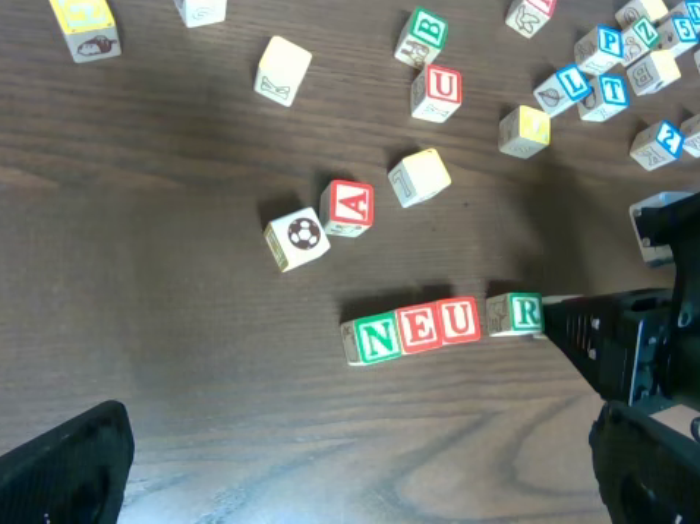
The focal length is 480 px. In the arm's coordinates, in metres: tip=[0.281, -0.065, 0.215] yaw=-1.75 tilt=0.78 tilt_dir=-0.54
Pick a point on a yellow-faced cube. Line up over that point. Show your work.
Yellow-faced cube: at (525, 123)
Where the gripper would land: (236, 400)
Error right in the picture ≈ 0.208 m
Error up in the picture ≈ 0.219 m
Picture right, in the arm's axes = (cos(yaw), sin(yaw)) = (cos(-1.75), sin(-1.75)) = (-0.178, -0.984)
Picture up, in the arm's axes = (-sin(yaw), cos(yaw)) = (0.984, -0.178)
Move = error right * picture right + error up * picture up = 0.208 * (-0.178, -0.984) + 0.219 * (0.984, -0.178) = (0.178, -0.244) m
Goal = tip + move = (0.281, -0.065) + (0.178, -0.244) = (0.459, -0.309) m
Length of the move = sqrt(0.178^2 + (-0.244)^2) = 0.302 m
Lined up already (within 0.02 m)? 0.302 >= 0.02, so no
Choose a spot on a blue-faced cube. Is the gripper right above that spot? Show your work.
Blue-faced cube: at (607, 101)
Where the gripper would land: (236, 400)
Error right in the picture ≈ 0.300 m
Error up in the picture ≈ 0.261 m
Picture right, in the arm's axes = (cos(yaw), sin(yaw)) = (cos(-1.75), sin(-1.75)) = (-0.178, -0.984)
Picture up, in the arm's axes = (-sin(yaw), cos(yaw)) = (0.984, -0.178)
Move = error right * picture right + error up * picture up = 0.300 * (-0.178, -0.984) + 0.261 * (0.984, -0.178) = (0.203, -0.342) m
Goal = tip + move = (0.281, -0.065) + (0.203, -0.342) = (0.484, -0.407) m
Length of the move = sqrt(0.203^2 + (-0.342)^2) = 0.398 m
Lined up (within 0.02 m)? 0.398 >= 0.02, so no
